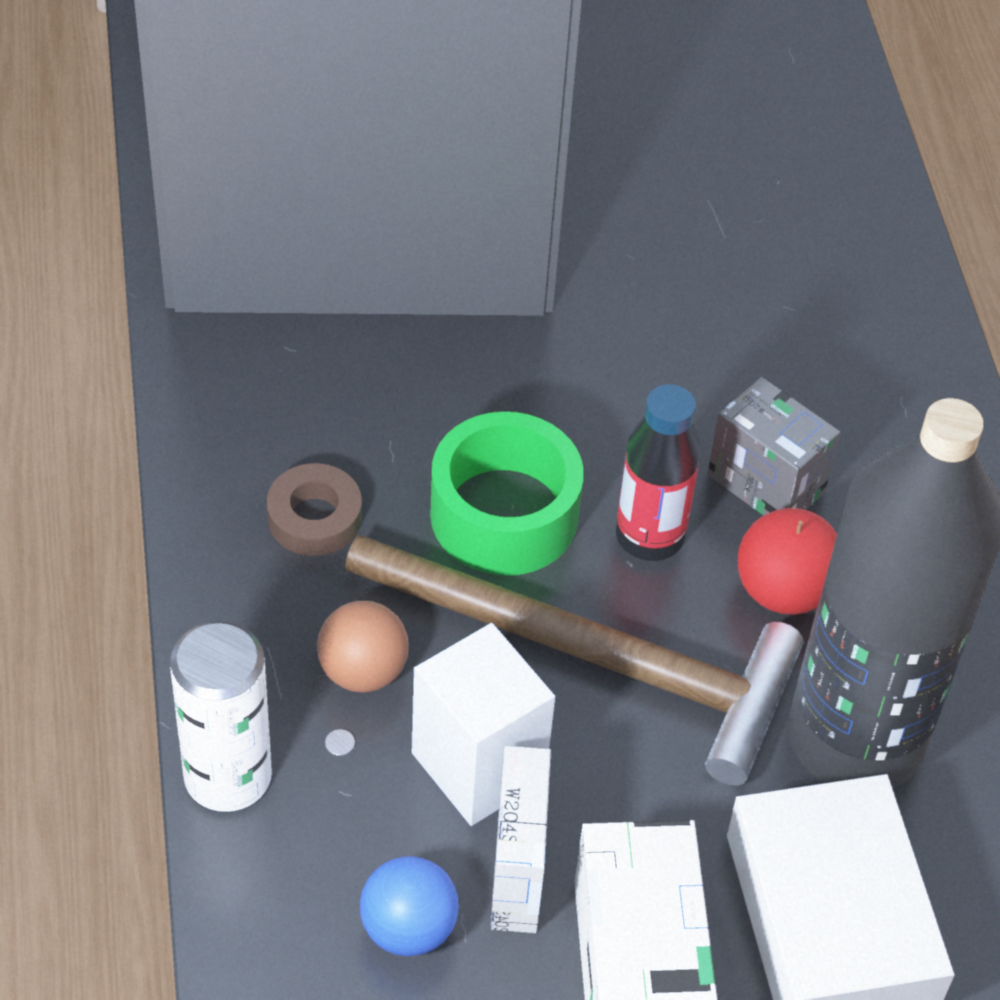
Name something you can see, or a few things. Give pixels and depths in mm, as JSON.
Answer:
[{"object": "hammer", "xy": [608, 648], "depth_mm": 1496}]

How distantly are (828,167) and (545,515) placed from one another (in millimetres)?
434

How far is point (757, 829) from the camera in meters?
1.39

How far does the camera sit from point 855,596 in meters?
1.33

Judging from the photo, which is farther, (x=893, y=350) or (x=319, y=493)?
(x=893, y=350)

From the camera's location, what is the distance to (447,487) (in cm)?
153.6

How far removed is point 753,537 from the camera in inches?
59.76

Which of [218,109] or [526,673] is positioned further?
[218,109]

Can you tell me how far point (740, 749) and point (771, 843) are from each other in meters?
0.08

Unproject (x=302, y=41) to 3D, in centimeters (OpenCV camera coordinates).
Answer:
(-12.3, -28.5, 148.2)

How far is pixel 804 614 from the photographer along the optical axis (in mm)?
1547

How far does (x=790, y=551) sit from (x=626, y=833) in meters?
0.24

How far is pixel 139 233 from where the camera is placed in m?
1.72

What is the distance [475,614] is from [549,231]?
11.09 inches

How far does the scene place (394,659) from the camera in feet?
4.80

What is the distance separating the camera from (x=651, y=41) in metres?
1.87

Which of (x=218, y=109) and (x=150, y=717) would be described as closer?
(x=218, y=109)

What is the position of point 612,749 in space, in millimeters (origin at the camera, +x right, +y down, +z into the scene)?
(70, 155, 1479)
